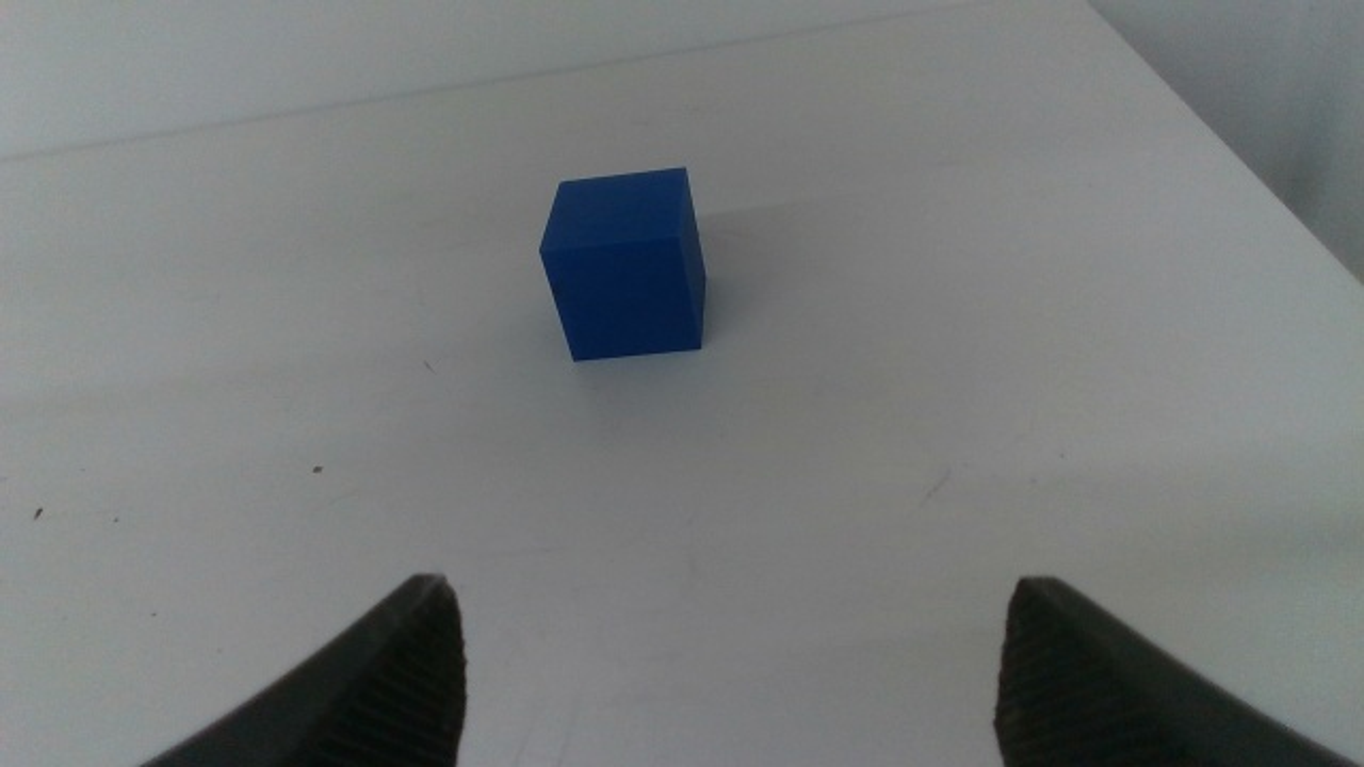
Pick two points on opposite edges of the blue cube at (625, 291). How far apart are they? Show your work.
Actual size ≈ 6.8 cm
Edge pixels: (612, 178), (633, 353)
Size in the image = √((633 - 612)² + (353 - 178)²) = 176 px
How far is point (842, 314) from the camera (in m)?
0.362
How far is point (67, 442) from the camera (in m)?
0.385
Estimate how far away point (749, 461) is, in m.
0.310
